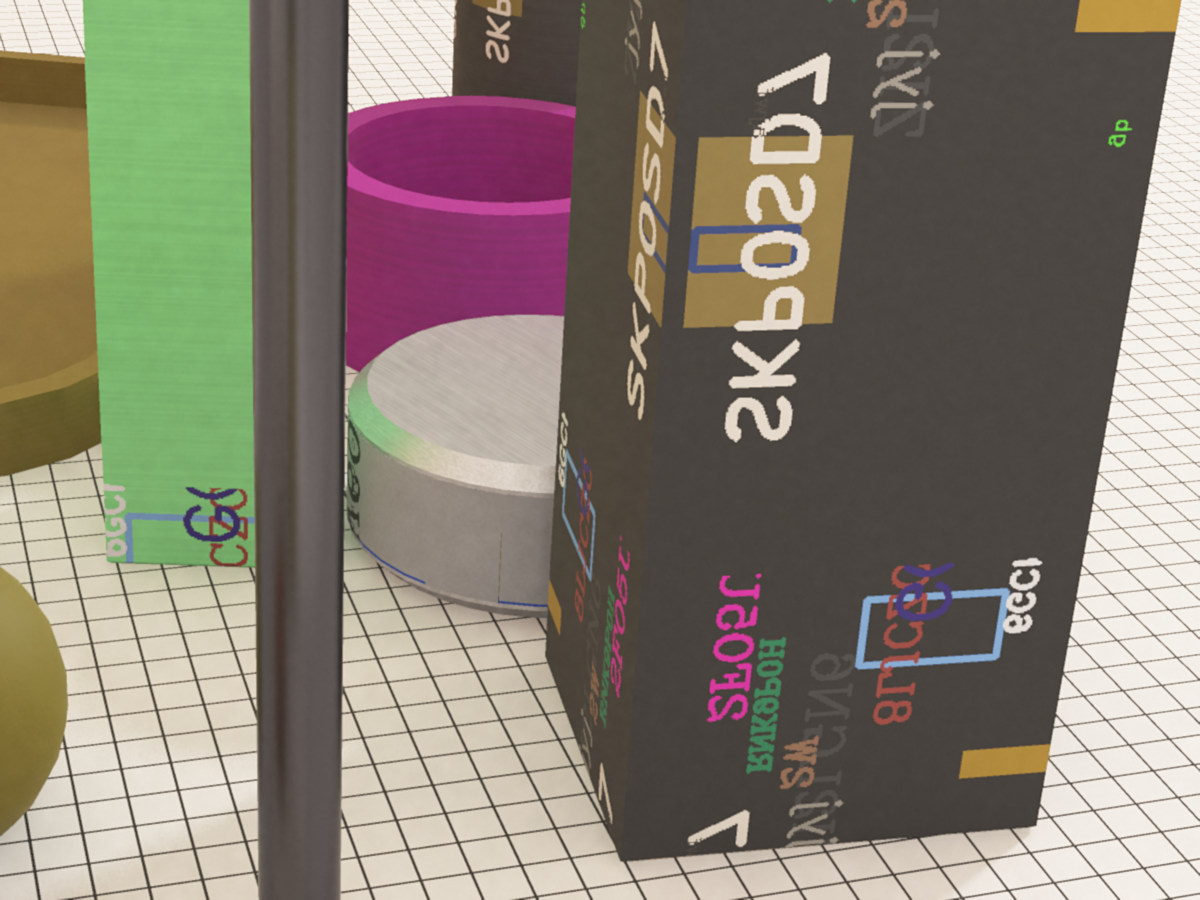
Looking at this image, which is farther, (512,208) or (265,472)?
(512,208)

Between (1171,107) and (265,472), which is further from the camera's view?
(1171,107)

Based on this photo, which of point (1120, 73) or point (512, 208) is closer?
point (1120, 73)

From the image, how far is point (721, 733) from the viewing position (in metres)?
0.38

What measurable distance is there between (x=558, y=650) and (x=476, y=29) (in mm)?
249

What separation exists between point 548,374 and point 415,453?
4.5cm

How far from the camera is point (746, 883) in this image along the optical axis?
15.23 inches

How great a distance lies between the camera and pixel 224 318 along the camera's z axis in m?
0.45

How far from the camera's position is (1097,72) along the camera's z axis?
0.34 metres

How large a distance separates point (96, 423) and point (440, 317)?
3.42 inches

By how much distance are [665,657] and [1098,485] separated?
19.5cm

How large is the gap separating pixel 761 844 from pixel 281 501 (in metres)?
0.14

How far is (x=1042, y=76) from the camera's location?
340 mm

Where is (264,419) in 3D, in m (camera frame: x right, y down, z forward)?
(-0.043, -0.004, 0.286)

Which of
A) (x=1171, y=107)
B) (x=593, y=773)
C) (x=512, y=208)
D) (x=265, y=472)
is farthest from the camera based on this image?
(x=1171, y=107)

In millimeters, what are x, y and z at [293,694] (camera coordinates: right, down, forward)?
(-41, 33, 303)

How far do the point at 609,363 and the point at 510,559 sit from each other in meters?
0.08

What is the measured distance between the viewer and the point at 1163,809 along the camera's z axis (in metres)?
0.41

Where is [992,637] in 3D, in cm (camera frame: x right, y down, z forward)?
(6.7, 3.2, 38.5)

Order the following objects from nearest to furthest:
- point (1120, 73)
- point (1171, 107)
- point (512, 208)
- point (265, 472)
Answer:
point (265, 472) < point (1120, 73) < point (512, 208) < point (1171, 107)

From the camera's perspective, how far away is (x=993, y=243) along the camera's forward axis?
1.150 feet

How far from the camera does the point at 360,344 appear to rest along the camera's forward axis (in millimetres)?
562

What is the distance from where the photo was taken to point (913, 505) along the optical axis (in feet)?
1.21
